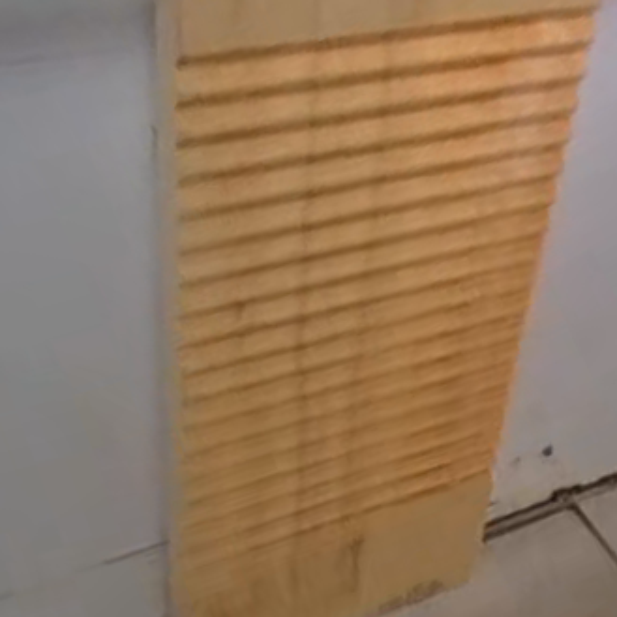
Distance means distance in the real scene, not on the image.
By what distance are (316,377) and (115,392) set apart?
0.099 m

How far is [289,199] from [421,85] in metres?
0.075

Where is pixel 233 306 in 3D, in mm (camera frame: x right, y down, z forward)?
(-34, -1, 490)

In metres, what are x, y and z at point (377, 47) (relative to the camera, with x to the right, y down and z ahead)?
(0.029, -0.107, 0.440)

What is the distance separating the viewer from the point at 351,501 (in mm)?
608

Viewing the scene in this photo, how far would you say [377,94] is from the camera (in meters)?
0.455

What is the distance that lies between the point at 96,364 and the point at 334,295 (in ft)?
0.383

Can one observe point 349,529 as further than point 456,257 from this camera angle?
Yes

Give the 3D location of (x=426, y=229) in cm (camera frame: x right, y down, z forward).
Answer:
(5.7, -3.8, 51.3)

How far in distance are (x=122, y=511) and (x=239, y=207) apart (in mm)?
202

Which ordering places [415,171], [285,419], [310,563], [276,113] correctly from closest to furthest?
[276,113] < [415,171] < [285,419] < [310,563]

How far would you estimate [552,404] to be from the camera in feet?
2.312

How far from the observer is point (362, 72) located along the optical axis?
44.5 cm

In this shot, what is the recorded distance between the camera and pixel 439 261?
0.530 m

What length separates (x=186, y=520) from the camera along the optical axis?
0.562 meters

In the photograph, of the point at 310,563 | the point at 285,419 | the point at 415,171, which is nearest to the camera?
the point at 415,171

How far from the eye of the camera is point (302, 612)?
0.630 meters

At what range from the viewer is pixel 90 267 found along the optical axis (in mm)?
480

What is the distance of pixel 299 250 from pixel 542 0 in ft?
0.502

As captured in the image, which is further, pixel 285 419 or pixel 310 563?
pixel 310 563

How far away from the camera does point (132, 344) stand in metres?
0.512

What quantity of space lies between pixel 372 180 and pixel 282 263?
55mm

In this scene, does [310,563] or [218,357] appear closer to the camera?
[218,357]
